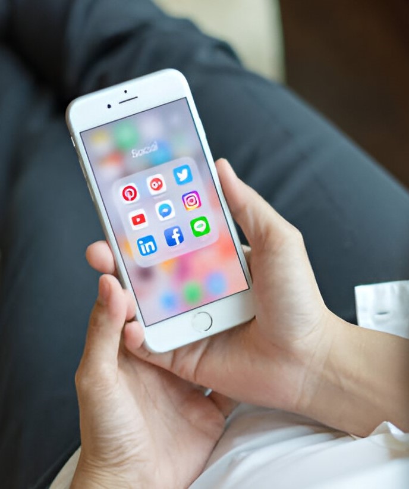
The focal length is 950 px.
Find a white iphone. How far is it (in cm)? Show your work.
Position in the image: (161, 207)
Edge pixels: (121, 84), (204, 336)
Apparent span = √((204 − 121)² + (336 − 84)²) = 265 px
True span ≈ 13.5 cm
Depth = focal length × true span / apparent span = 950 × 13.5 / 265 = 48.4 cm
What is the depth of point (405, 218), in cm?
55.9
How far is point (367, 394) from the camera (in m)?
0.475
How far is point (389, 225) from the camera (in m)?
0.552
